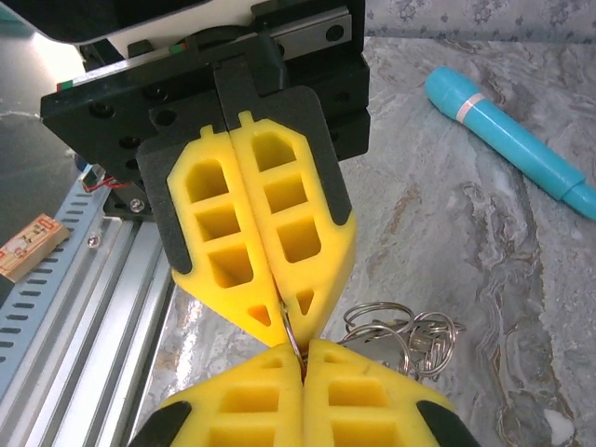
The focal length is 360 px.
### Say the depth of the spot at pixel [361, 190].
About 14.7 inches.

### Any idea how far the spot at pixel [361, 190] is from the spot at pixel [292, 277]?
About 11.5 inches.

### Would you say the spot at pixel [537, 358] is behind the spot at pixel [292, 277], depth-wise, from the camera's view?
Yes.

